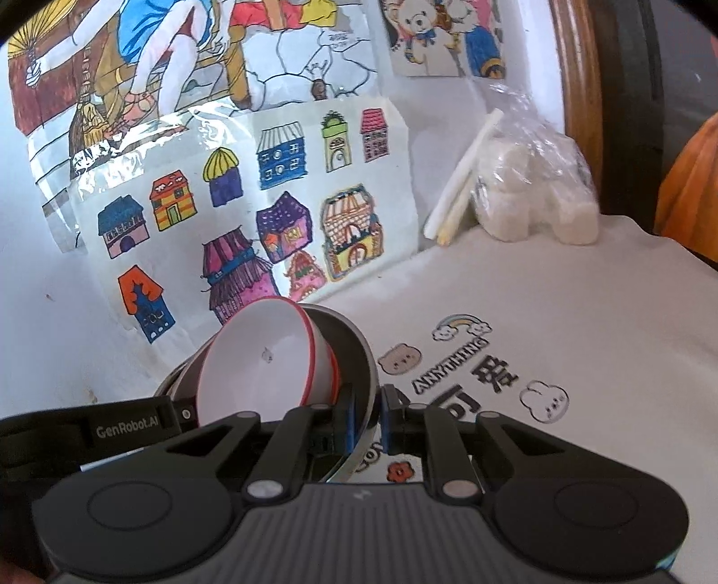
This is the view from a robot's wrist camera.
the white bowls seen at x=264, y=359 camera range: 174 mm
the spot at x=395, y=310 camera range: 358 mm
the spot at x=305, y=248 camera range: 359 mm
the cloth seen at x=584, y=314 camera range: 298 mm
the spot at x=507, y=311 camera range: 328 mm
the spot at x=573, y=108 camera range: 415 mm
